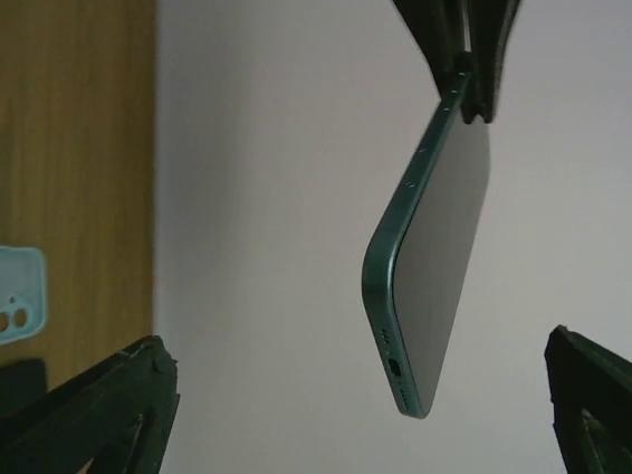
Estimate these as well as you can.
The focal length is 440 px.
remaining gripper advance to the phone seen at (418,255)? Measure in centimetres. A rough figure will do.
3
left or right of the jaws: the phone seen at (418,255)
right
